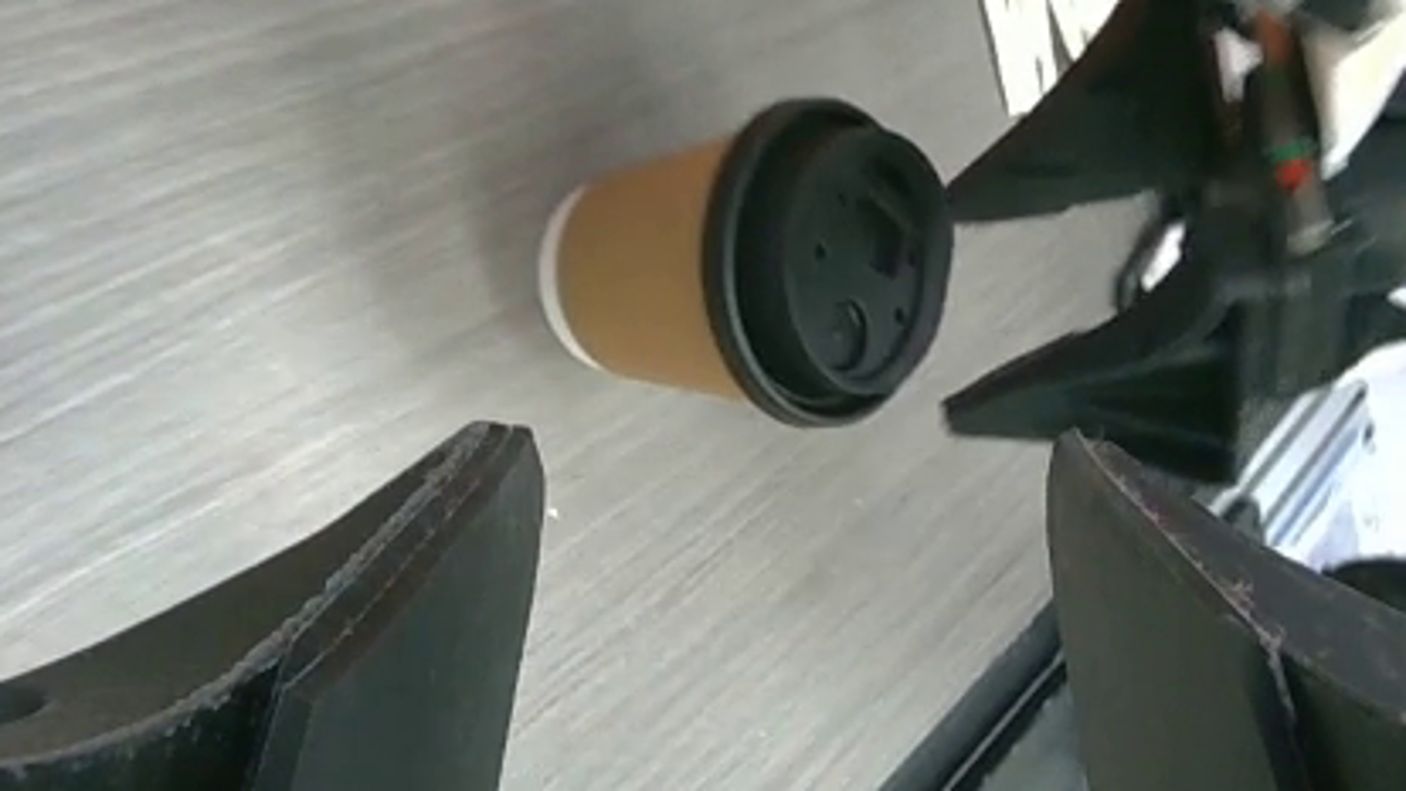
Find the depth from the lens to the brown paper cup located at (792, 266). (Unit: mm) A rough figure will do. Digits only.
332
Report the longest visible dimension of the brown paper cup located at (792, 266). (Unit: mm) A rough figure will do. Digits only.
113
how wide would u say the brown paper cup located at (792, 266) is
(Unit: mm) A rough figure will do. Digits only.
79
